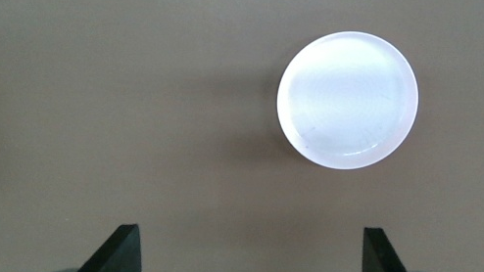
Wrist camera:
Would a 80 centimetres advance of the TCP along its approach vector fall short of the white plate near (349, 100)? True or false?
false
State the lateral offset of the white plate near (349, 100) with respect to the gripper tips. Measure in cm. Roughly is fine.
right: 11 centimetres
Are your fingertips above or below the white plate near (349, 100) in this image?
below
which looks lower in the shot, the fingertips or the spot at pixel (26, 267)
the spot at pixel (26, 267)
